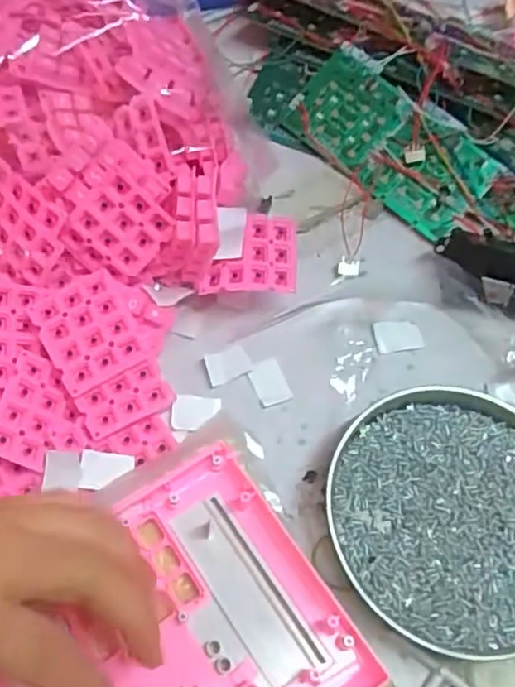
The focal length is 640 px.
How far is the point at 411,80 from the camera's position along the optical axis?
0.463 m

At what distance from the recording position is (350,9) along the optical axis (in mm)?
488

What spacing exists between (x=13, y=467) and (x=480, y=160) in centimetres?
35.8

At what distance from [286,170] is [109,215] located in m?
0.147

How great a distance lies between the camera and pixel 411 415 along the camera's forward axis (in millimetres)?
374

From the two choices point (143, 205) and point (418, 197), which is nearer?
point (143, 205)

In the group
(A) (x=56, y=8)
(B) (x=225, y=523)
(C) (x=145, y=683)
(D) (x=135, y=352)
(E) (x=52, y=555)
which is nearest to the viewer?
(E) (x=52, y=555)

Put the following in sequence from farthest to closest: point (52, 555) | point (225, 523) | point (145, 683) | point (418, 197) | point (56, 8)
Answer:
point (418, 197) > point (56, 8) > point (225, 523) > point (145, 683) > point (52, 555)

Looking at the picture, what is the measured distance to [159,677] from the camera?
0.915ft

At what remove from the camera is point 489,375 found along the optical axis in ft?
1.321

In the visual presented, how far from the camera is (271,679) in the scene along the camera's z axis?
11.24 inches

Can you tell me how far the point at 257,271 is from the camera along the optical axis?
37.8 cm

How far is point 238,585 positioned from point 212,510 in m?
0.038

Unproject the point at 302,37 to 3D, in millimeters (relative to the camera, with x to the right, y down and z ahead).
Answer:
(33, -228, 486)

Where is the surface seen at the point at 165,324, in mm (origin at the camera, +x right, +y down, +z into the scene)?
(-55, -11, 374)

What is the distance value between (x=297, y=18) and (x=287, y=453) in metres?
0.330

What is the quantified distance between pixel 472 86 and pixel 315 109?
0.109 m

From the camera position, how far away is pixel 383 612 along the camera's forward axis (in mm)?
318

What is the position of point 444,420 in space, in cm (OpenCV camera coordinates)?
(10.6, 4.5, 37.3)

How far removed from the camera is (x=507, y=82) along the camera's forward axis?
464 millimetres

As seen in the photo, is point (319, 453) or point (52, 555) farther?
point (319, 453)

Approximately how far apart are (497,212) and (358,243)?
0.312 feet

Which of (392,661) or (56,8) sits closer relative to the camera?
(392,661)
